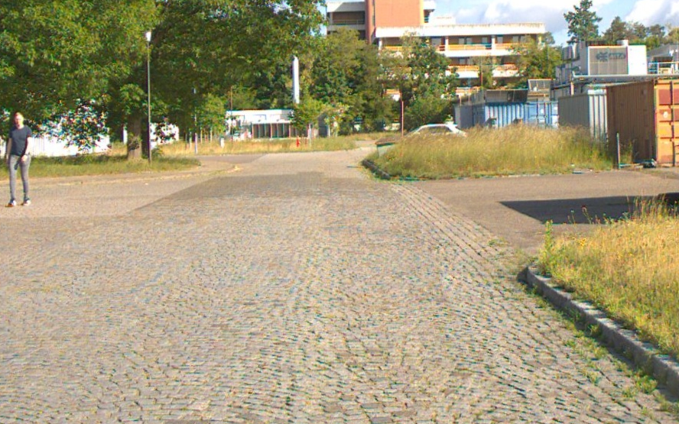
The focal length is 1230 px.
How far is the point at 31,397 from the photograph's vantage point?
7.29m

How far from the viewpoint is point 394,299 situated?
11283 mm

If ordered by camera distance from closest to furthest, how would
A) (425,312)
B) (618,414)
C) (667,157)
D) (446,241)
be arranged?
(618,414), (425,312), (446,241), (667,157)

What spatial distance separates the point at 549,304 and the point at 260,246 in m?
5.89

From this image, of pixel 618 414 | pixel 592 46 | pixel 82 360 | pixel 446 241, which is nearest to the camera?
pixel 618 414

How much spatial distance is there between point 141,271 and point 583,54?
5993cm

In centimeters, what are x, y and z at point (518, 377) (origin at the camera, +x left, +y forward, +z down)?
(-113, 785, 99)

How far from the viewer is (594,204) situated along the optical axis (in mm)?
22409

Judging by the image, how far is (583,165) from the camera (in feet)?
122

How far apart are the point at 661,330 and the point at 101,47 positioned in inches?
1350

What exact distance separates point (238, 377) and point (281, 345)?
3.70ft

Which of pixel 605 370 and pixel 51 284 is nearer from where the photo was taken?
pixel 605 370

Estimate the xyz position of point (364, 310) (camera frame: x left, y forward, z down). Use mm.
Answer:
(-214, 10714, 806)

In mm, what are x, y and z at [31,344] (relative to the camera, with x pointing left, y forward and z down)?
(2259, 9237, 920)

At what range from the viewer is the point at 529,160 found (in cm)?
3692

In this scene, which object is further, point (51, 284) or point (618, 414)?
point (51, 284)

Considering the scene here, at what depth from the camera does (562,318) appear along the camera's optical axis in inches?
400

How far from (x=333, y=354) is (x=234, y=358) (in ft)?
2.18

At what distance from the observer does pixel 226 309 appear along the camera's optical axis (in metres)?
10.6

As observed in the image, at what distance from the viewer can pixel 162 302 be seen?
1107cm

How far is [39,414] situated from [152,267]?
7234 mm

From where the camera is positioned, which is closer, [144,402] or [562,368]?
[144,402]

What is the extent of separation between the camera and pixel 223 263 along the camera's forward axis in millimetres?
14095
